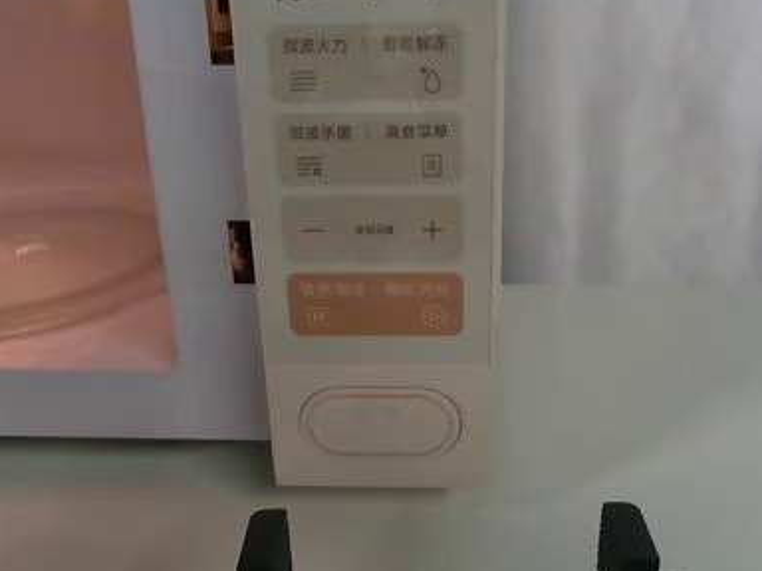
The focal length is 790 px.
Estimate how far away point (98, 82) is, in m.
0.503
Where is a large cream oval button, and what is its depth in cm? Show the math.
Location: (358, 423)
Edge pixels: (300, 421), (459, 421)
Apparent size = 459 − 300 = 159 px
True size ≈ 5.7 cm
Depth = focal length × true size / apparent size = 790 × 5.7 / 159 = 28.3 cm
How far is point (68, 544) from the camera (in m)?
0.283
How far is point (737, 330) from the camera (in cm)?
44.0
